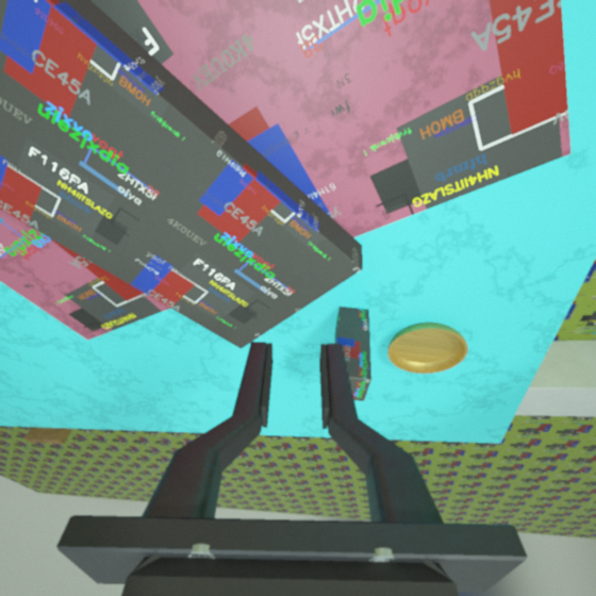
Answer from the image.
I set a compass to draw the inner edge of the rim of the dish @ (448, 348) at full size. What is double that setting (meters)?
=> 0.07 m
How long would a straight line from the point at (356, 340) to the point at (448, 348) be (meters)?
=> 0.11 m
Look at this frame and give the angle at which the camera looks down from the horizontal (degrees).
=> 44 degrees
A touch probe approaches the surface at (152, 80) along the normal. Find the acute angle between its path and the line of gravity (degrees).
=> 89 degrees
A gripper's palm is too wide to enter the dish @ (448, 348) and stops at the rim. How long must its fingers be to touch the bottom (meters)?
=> 0.01 m
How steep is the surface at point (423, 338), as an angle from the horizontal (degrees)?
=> 0 degrees
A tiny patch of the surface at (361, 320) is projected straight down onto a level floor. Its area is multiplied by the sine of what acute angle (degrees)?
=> 0 degrees
